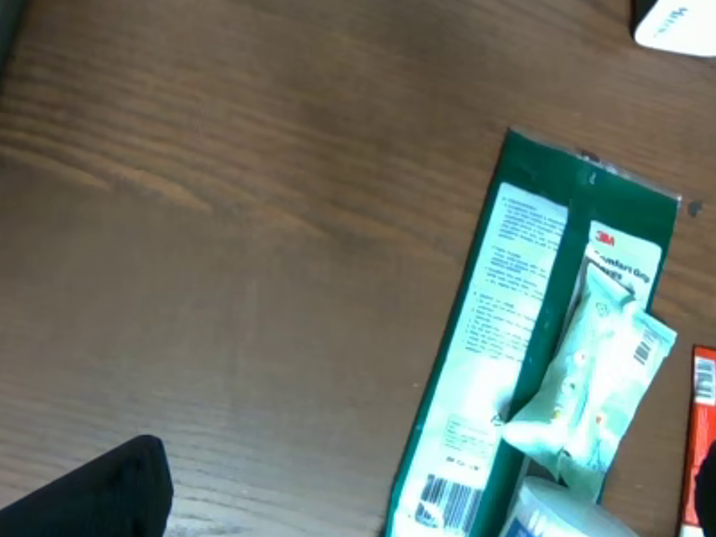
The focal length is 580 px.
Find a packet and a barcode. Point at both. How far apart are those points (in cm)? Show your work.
Packet: at (570, 425), depth ≈ 35.2 cm
Barcode: at (446, 507), depth ≈ 35.9 cm
Gap in the image plane ≈ 9.1 cm
Depth gap = 35.9 - 35.2 = 0.7 cm
Total distance = √(gap in the image plane² + depth gap²) = √(9.1² + 0.7²) = 9.1 cm
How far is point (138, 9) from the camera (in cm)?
37.1
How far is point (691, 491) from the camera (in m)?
0.41
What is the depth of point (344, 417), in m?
0.36
